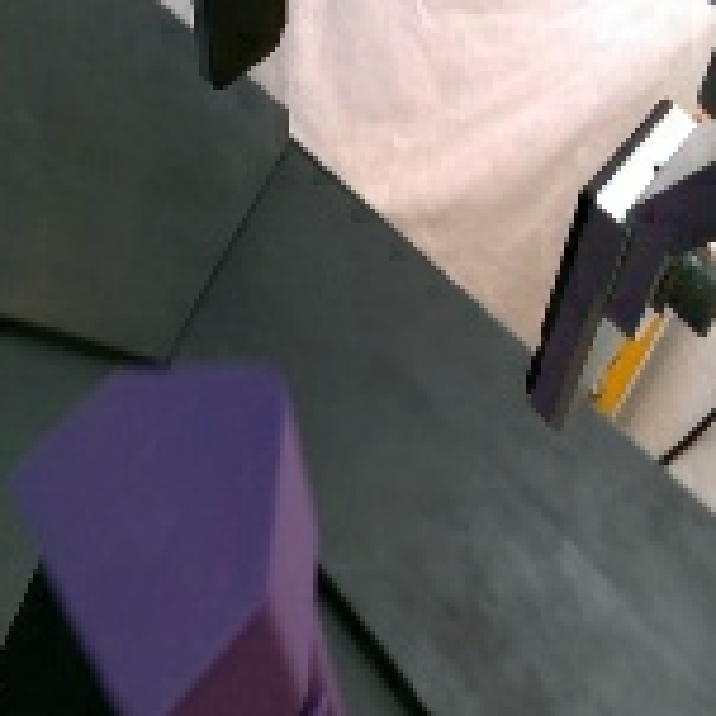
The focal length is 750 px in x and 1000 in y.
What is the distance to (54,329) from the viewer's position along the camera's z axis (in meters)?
0.432

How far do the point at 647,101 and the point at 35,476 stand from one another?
1.804ft

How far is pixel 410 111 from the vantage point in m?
0.703

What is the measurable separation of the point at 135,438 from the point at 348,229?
1.478 ft

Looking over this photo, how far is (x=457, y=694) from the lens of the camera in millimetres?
384

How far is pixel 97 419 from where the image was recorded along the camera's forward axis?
0.147m

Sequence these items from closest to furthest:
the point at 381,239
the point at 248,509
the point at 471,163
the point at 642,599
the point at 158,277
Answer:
the point at 248,509 → the point at 642,599 → the point at 158,277 → the point at 381,239 → the point at 471,163

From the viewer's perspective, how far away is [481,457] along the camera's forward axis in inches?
18.41

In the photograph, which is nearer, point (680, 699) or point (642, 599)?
point (680, 699)

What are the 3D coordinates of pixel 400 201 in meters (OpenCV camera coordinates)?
(0.038, -0.106, 0.673)

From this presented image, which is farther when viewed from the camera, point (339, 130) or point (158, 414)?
point (339, 130)

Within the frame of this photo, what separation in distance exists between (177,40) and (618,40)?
35.6cm

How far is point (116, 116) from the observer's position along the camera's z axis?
488 mm

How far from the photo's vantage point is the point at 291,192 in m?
0.610

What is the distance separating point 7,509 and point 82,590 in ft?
0.639

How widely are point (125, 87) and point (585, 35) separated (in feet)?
1.253

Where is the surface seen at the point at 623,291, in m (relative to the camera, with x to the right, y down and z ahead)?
(0.040, -0.007, 0.112)

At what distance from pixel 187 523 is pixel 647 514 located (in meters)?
0.377

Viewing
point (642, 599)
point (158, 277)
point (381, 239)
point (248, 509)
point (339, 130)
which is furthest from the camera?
point (339, 130)

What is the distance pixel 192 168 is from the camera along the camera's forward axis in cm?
54.6

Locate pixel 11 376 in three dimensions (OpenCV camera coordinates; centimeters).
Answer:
(-18.0, 0.7, 37.9)

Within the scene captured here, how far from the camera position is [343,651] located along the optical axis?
15.49 inches

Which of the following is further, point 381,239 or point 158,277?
point 381,239
